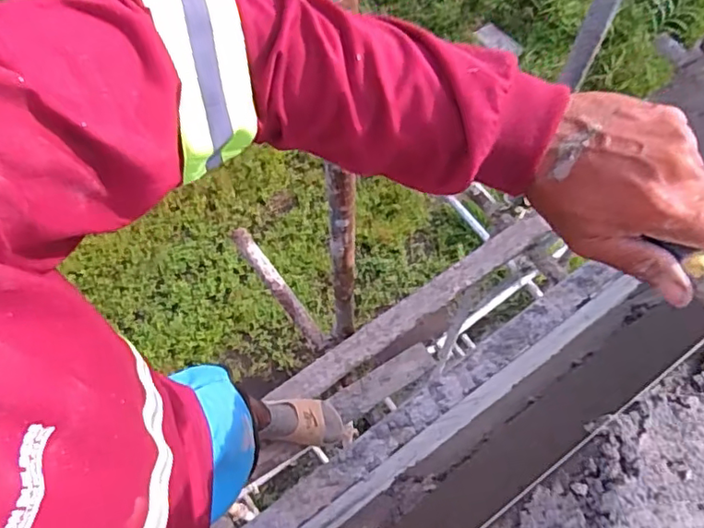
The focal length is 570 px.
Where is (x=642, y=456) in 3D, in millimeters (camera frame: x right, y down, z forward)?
(178, 120, 375)

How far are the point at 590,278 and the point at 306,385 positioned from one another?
2.677ft

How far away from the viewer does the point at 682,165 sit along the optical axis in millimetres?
335

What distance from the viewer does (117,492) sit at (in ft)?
1.030

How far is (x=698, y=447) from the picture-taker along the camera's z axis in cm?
37.9

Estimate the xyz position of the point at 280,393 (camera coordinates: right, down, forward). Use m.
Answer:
(-0.189, 0.339, 1.467)

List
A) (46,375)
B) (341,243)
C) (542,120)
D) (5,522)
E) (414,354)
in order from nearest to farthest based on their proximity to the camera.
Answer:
(5,522), (46,375), (542,120), (341,243), (414,354)

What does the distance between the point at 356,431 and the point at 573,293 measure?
0.695 metres

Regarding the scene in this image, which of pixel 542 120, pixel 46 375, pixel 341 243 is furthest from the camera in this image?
pixel 341 243

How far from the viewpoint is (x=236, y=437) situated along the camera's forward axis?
31.09 inches

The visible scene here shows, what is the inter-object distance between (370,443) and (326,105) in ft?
3.954

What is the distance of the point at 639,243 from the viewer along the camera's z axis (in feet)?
1.161

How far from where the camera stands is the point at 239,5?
34.4 centimetres

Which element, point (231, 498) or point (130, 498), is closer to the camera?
point (130, 498)

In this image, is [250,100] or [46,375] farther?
[250,100]

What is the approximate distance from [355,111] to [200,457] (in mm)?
438

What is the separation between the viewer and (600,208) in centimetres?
34.8

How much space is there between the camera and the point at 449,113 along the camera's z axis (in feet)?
1.194

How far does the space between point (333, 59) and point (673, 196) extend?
0.663ft

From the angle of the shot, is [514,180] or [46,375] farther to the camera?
[514,180]

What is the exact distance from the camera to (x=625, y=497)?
0.366 meters

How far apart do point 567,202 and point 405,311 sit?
1207mm

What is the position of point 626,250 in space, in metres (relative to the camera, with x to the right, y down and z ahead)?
(0.157, -0.007, 0.357)
